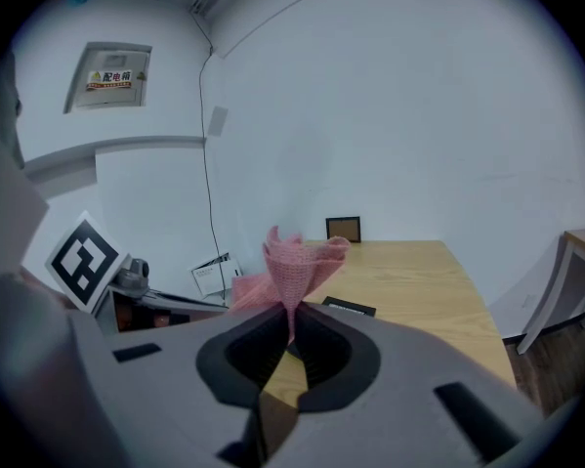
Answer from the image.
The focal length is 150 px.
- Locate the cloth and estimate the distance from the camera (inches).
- 295,261, 4 inches
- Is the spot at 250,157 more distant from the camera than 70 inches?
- no
